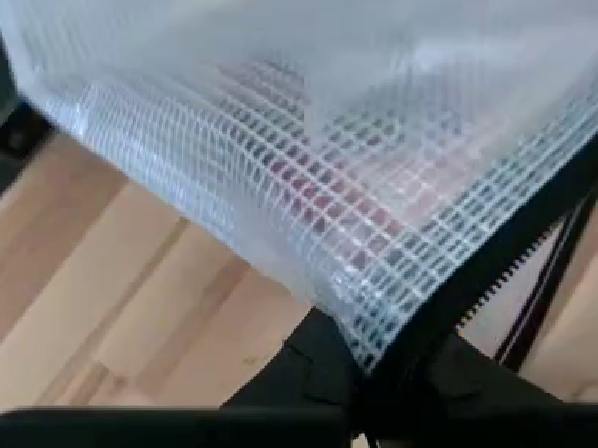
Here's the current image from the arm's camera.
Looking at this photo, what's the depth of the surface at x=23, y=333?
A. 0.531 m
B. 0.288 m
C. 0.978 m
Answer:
B.
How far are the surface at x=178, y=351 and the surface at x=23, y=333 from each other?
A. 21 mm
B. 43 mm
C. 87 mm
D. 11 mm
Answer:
C.
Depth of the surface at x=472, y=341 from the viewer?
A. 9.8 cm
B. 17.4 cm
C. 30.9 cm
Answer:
C.
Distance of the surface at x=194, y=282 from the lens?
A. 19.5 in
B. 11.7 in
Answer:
B.
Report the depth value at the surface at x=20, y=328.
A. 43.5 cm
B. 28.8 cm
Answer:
B.
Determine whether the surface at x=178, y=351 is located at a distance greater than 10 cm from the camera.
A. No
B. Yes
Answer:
B.
